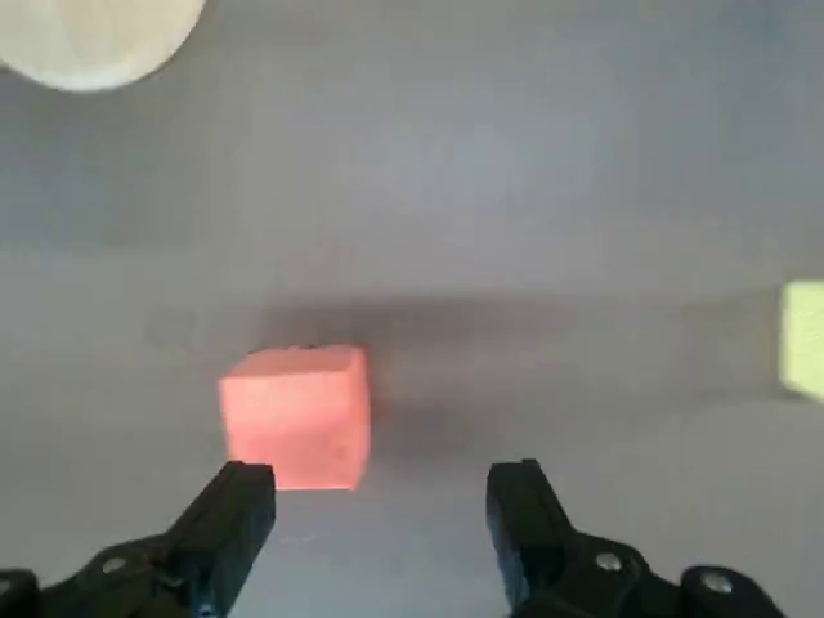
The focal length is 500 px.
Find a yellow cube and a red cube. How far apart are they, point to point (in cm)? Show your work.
Yellow cube: pixel (805, 339), depth ≈ 27.5 cm
Red cube: pixel (300, 415), depth ≈ 23.5 cm
Gap in the image plane ≈ 27.4 cm
Depth gap = 27.5 - 23.5 = 4.0 cm
Straight-line distance = √(gap in the image plane² + depth gap²) = √(27.4² + 4.0²) = 27.7 cm
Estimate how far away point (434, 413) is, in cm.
29.9
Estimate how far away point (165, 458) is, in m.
0.31
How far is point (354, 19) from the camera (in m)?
0.27
